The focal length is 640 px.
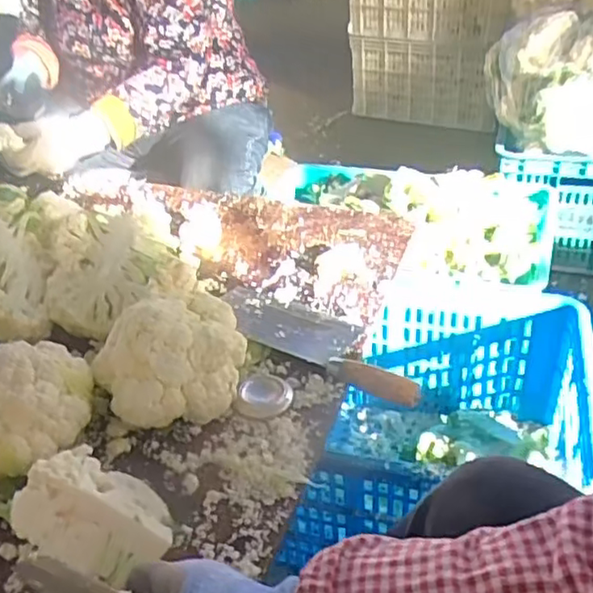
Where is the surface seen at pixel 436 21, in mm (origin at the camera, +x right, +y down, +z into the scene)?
(354, -695, 1640)

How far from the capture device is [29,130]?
1.016 m

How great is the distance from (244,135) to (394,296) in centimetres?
40.4

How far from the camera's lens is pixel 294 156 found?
1747 mm

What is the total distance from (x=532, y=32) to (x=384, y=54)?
2.008ft

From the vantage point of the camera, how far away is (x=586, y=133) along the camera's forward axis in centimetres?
119.1

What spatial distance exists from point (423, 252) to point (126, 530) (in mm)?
670

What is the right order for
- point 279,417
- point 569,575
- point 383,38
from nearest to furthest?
point 569,575 → point 279,417 → point 383,38

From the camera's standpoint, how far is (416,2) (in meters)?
1.629

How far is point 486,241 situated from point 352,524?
0.500m

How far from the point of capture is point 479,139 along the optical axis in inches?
77.32

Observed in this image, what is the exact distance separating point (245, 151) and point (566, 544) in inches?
36.34

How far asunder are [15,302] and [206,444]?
263 millimetres

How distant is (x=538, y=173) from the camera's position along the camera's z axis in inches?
48.35

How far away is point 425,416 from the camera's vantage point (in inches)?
41.62

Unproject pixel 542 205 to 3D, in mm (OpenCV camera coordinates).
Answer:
(429, -159, 1131)

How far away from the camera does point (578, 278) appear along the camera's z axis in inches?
53.29

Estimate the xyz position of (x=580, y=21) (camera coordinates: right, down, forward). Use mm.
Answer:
(517, -501, 1185)

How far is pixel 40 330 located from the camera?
2.285ft

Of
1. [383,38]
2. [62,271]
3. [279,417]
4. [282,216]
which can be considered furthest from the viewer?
[383,38]

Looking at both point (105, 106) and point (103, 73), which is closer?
point (105, 106)

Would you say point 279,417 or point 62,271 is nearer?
point 279,417

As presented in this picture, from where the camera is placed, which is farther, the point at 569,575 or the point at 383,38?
the point at 383,38
